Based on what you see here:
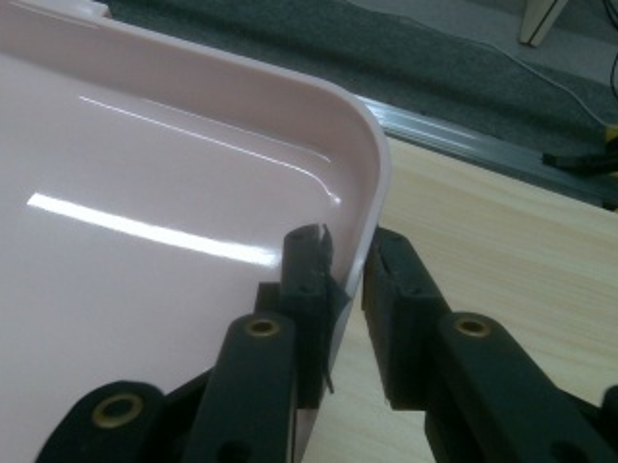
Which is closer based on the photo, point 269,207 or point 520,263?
point 269,207

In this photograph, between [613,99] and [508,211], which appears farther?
[613,99]

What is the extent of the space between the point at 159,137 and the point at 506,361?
0.16 m

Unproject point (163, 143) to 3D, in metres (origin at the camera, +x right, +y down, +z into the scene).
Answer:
(-0.062, -0.037, 0.176)

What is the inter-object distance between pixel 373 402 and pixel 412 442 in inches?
1.03

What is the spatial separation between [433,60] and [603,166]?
0.54m

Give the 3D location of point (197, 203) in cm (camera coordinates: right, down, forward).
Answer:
(-4.5, -1.1, 17.0)

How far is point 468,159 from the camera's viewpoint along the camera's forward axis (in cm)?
104.9

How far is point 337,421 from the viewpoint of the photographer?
0.690 feet

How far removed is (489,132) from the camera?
3.709 ft

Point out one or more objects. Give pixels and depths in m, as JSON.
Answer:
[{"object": "raised lid", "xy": [134, 193], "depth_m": 0.172}]

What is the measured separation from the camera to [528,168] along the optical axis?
1.04 m

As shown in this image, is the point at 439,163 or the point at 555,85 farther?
the point at 555,85

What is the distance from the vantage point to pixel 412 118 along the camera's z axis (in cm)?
110.9

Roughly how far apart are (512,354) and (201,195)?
0.442 ft

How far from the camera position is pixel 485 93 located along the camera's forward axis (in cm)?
119.7

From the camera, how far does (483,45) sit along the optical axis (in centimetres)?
129.1

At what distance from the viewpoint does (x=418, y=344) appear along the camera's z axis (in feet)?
0.25
